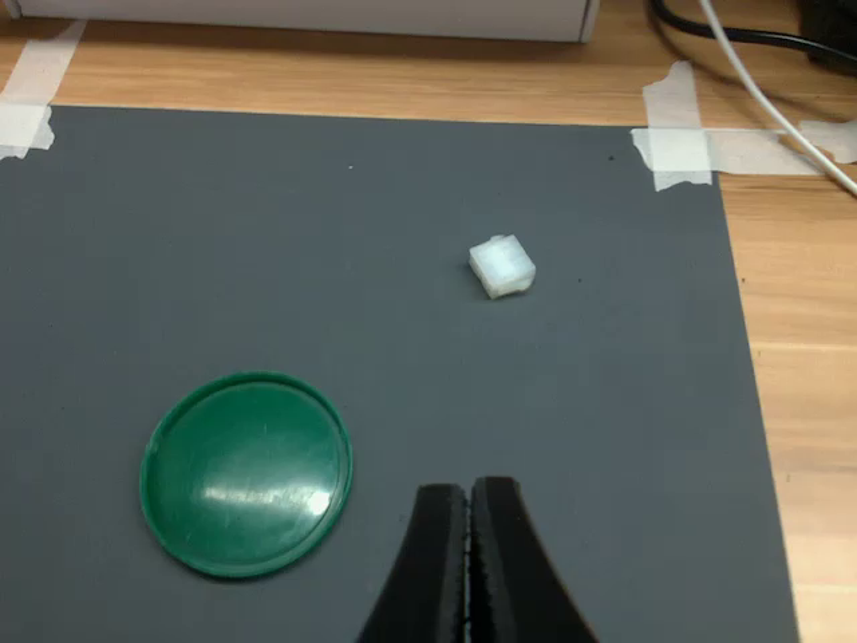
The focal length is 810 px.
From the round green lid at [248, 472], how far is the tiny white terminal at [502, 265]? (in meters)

Around 0.148 meters

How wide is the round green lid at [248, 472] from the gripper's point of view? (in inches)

Around 3.4 inches

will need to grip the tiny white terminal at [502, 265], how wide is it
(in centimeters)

Around 2.6 centimeters

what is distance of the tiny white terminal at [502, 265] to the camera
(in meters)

Around 0.383 meters

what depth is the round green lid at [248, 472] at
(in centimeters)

Around 33.9 centimeters

